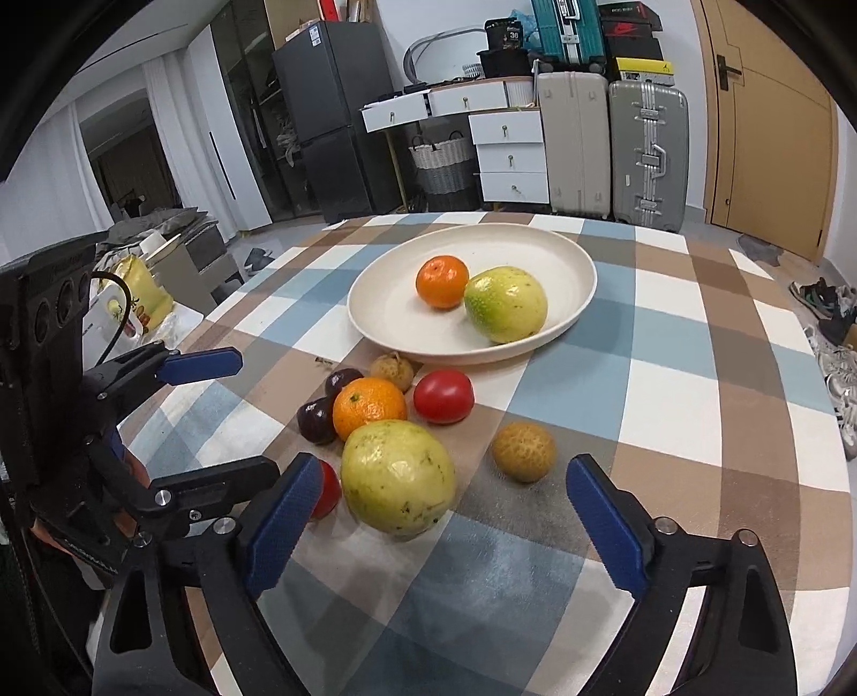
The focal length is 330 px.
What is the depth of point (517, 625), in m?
0.112
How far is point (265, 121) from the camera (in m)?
2.124
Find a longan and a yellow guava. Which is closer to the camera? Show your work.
Longan: pixel (524, 451), depth ≈ 14.9 cm
Yellow guava: pixel (398, 476), depth ≈ 12.8 cm
Comparison: 12.8 < 14.9
Closer to the camera: yellow guava
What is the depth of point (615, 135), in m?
1.167
